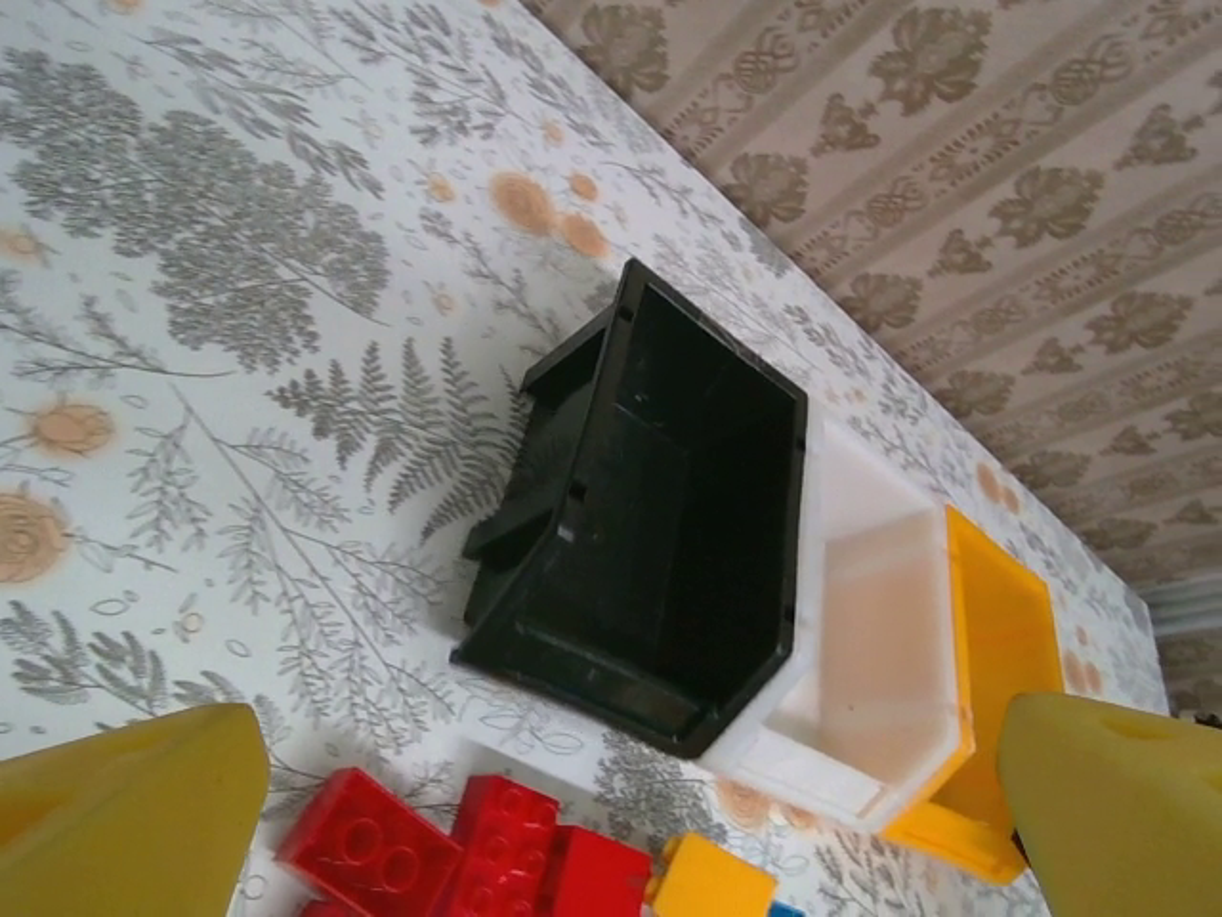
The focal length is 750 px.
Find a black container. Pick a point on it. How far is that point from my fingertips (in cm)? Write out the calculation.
Where the fingertips would meet: at (631, 732), depth ≈ 9.4 cm
Black container: at (634, 553), depth ≈ 37.0 cm
Forward = object depth - fingertip depth = 37.0 - 9.4 = 27.6 cm
Right of the fingertips ≈ 0.7 cm
Down from the fingertips ≈ 1.2 cm
Total distance = √(forward² + right² + down²) = √(27.6² + 0.7² + 1.2²) = 27.6 cm
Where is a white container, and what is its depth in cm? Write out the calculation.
Pixel: (850, 730)
Edges: (815, 812), (918, 488)
Size in pixels = √((918 - 815)² + (812 - 488)²) = 340 px
Physical size ≈ 18.5 cm
Depth = focal length × physical size / size in pixels = 750 × 18.5 / 340 = 40.8 cm
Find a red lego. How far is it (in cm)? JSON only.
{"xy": [358, 845], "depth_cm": 23.2}
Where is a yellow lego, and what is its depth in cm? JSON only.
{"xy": [707, 879], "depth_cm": 28.3}
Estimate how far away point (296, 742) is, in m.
0.25
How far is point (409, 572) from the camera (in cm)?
29.6
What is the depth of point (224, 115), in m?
0.31
